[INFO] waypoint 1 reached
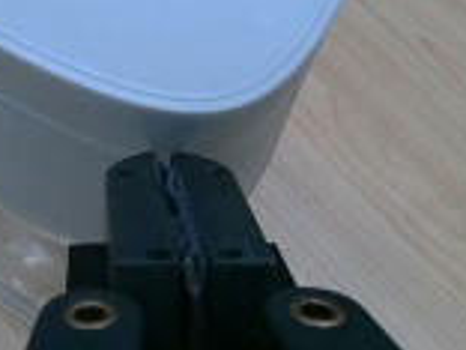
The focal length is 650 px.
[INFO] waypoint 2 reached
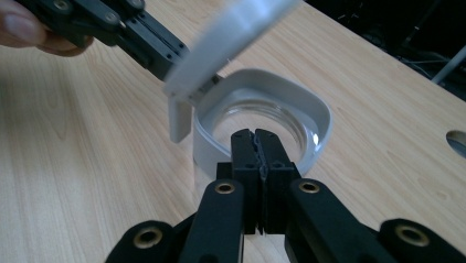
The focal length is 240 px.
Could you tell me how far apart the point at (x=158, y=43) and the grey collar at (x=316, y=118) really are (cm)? around 11.5 centimeters
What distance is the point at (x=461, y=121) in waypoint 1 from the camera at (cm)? around 28.5 centimeters
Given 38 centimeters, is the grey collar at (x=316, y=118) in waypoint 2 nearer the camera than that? yes
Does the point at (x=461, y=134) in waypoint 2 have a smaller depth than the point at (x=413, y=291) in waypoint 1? no
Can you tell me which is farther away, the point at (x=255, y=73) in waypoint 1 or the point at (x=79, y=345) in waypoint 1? the point at (x=255, y=73) in waypoint 1
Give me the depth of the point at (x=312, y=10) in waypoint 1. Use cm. around 10.5 centimeters
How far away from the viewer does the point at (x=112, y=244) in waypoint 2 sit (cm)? around 18.3 centimeters
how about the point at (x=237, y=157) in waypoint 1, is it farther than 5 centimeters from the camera yes
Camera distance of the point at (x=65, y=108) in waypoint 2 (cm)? around 26.0 centimeters
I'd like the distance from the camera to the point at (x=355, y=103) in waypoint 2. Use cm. around 31.8 centimeters
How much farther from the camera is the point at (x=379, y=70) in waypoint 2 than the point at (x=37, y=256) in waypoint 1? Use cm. 20.9 centimeters
